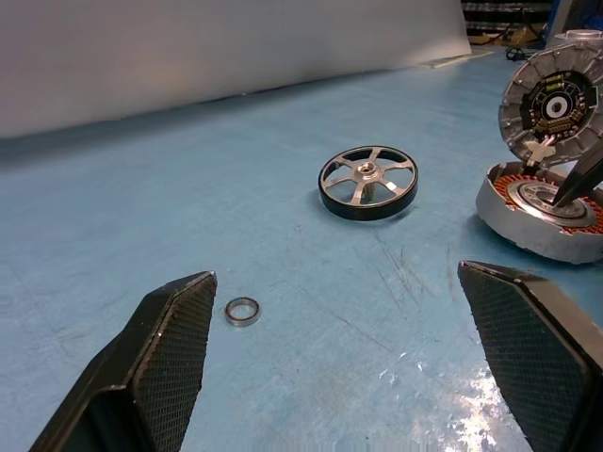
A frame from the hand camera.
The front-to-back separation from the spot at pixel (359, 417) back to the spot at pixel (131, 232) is 13.1 centimeters.
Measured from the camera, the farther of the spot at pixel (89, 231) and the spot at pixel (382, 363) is the spot at pixel (89, 231).
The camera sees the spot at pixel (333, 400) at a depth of 17.1 centimeters.
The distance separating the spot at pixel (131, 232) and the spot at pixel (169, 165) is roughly 13.9 centimeters.
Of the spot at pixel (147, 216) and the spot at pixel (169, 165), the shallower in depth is the spot at pixel (147, 216).
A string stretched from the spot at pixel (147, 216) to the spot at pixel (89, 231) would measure 4.6 centimeters.
